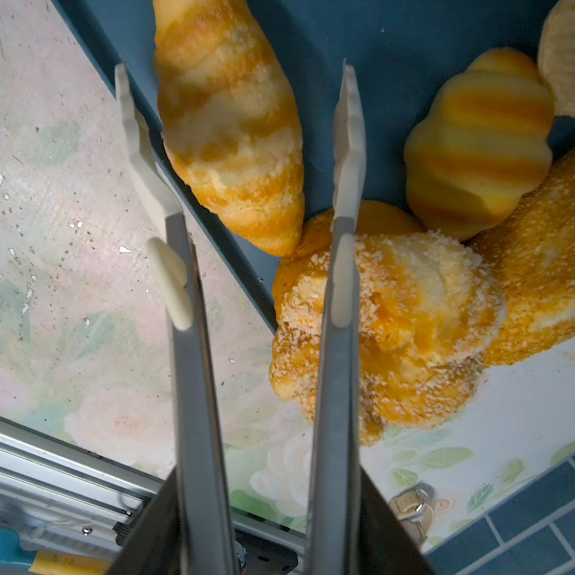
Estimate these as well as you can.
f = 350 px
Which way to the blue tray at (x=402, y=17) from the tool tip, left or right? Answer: right
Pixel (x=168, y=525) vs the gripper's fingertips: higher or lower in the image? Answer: lower
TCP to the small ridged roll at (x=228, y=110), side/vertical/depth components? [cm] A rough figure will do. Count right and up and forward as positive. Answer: (-1, +8, +10)
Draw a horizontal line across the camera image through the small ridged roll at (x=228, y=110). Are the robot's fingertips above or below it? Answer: below
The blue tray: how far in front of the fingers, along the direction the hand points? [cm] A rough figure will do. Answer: 15
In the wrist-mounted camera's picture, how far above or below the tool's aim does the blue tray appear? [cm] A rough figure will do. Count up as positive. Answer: +12
